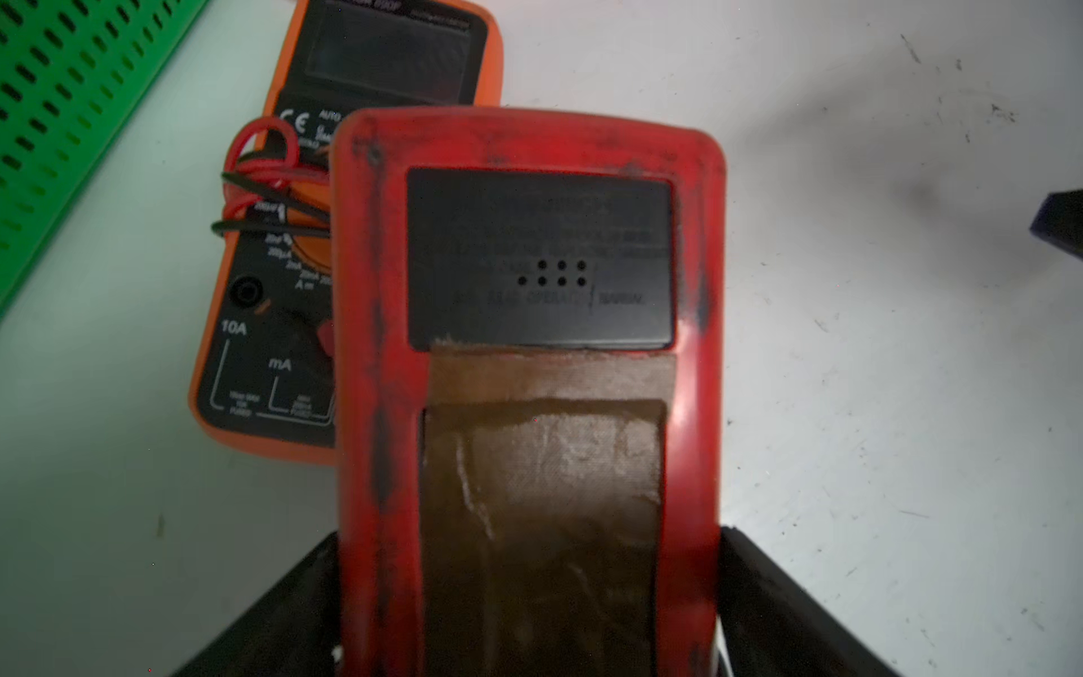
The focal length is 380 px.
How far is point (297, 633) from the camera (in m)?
0.06
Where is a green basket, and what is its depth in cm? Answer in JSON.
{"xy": [84, 52], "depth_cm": 14.2}
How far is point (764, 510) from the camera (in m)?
0.17
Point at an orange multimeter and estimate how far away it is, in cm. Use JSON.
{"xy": [366, 52], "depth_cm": 14.4}
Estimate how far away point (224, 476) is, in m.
0.15
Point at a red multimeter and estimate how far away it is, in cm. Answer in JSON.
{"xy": [528, 231], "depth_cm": 6.9}
